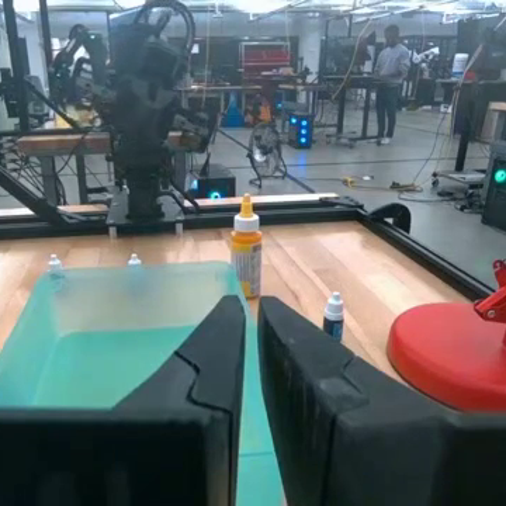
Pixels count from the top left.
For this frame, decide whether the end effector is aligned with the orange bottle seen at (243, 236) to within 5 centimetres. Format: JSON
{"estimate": false}
